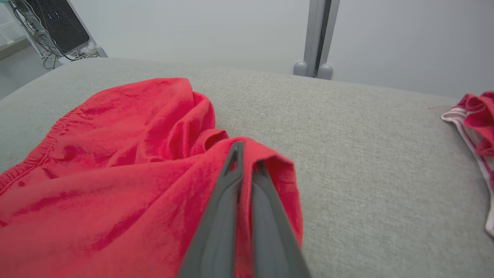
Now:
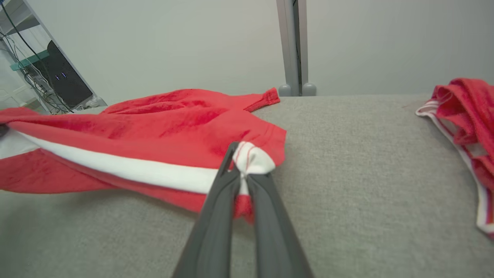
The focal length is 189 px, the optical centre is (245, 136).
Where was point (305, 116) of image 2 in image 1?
[334, 102]
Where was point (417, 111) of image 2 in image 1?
[443, 115]
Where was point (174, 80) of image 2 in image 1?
[184, 39]
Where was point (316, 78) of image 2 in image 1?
[335, 60]
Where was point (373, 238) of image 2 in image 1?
[397, 227]
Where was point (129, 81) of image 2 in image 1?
[134, 32]
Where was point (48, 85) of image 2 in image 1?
[40, 25]
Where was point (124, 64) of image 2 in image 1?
[130, 12]
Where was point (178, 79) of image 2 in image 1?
[188, 38]
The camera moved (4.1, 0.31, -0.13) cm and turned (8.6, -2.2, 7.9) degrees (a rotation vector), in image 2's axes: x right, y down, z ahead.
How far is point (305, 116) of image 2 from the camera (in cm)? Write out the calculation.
Same point in image 1: (334, 102)
Lens distortion: small
With the camera's turn undone = (334, 102) rotated by (-8.6, 2.2, -7.9) degrees = (337, 118)
Parallax in x = 337 - 305 = 32 px
Pixels from centre = 337 - 245 = 92 px
Depth = (focal length * move right - pixels from centre * move ahead) / parallax = (189 * 4.1 - 92 * (-0.13)) / 32 = (774.9 - (-11.96)) / 32 = 786.86 / 32 = 24.6 cm
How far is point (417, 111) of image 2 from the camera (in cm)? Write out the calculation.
Same point in image 1: (443, 115)
Lens distortion: too large to triangulate
Depth by eye ≈ 20.3 cm
